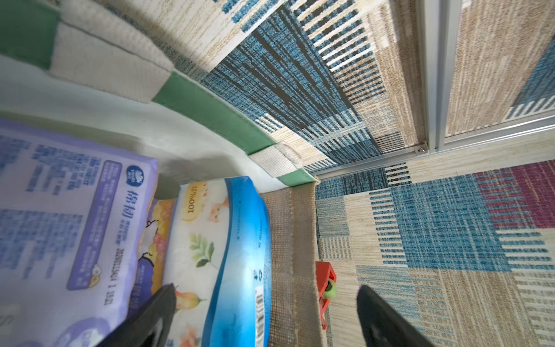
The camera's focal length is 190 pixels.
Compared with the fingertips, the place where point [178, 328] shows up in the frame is lower.
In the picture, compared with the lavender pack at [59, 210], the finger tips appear lower.
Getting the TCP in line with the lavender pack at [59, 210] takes 12.4 cm left and 1.5 cm up.
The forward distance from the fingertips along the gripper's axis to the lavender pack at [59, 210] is 3.0 cm.
